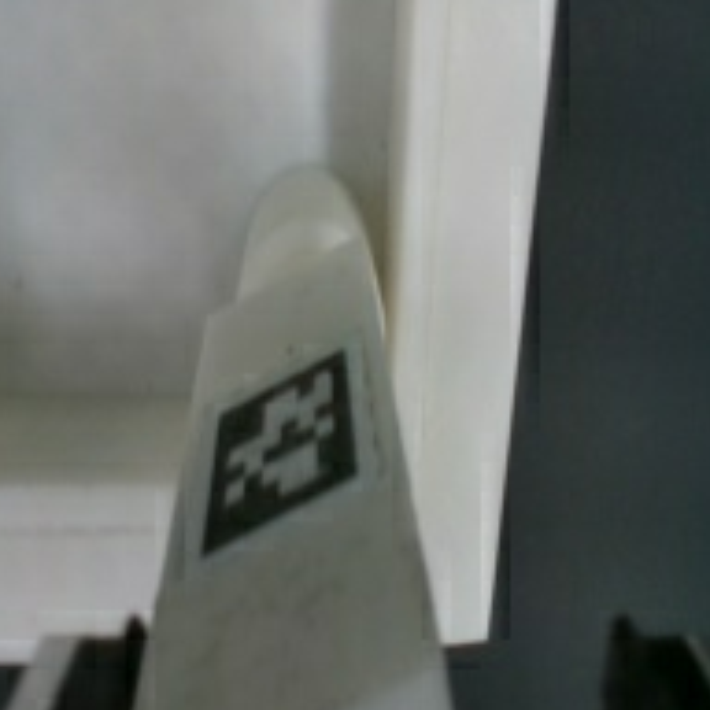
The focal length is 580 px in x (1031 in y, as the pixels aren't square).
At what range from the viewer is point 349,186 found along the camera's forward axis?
0.146 meters

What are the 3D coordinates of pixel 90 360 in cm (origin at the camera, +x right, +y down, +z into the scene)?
(-6.8, 0.1, 14.9)

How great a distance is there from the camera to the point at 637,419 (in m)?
0.173

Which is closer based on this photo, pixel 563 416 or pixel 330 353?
pixel 330 353

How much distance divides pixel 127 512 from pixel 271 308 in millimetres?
52

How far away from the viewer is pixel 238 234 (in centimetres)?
14.6

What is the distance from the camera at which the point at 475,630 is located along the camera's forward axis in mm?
149

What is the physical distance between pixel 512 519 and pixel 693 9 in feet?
0.292

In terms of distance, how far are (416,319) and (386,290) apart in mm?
11

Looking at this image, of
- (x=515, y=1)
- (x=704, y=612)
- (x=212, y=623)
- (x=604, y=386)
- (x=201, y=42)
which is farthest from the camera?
(x=704, y=612)

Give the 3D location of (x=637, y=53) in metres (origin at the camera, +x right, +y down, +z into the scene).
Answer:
(0.071, -0.042, 0.149)

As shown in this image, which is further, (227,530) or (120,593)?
(120,593)

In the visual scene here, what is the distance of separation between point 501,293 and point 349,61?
4.7cm

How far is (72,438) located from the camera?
0.456 feet

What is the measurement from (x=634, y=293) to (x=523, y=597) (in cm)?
6.0

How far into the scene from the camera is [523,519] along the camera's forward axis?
176 millimetres

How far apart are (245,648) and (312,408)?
2.6 cm

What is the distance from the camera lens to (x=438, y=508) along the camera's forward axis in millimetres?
139

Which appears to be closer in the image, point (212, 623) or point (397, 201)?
point (212, 623)

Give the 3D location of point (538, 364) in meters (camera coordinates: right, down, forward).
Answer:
(0.051, 0.001, 0.166)

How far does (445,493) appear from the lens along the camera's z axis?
139mm

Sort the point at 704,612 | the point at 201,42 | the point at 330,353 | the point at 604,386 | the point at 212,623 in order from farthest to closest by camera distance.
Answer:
the point at 704,612, the point at 604,386, the point at 201,42, the point at 330,353, the point at 212,623

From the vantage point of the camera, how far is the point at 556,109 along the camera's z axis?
15.0cm
